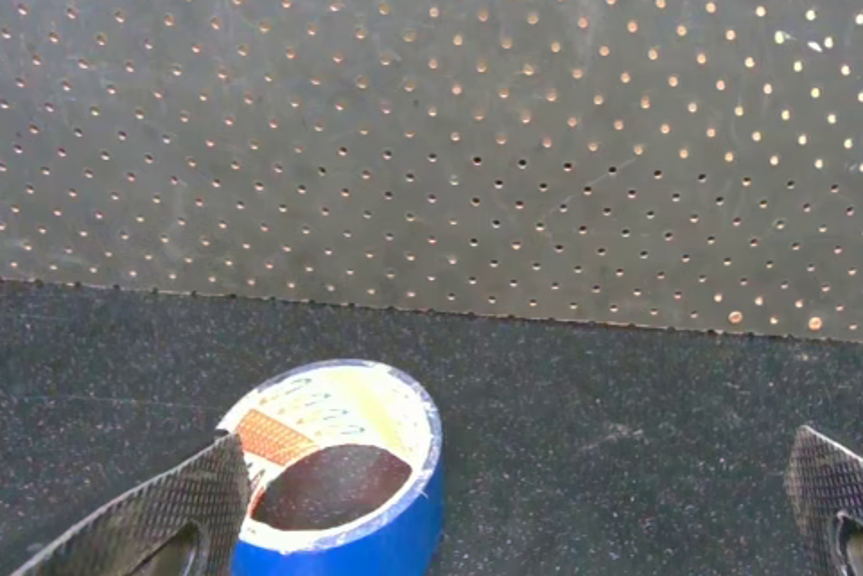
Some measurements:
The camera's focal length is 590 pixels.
Would turning the camera left reduce the error in centring the pegboard near (675, 128)?
Answer: no
If you stood in front of the camera looking at it, would the pegboard near (675, 128) be on your left?
Answer: yes
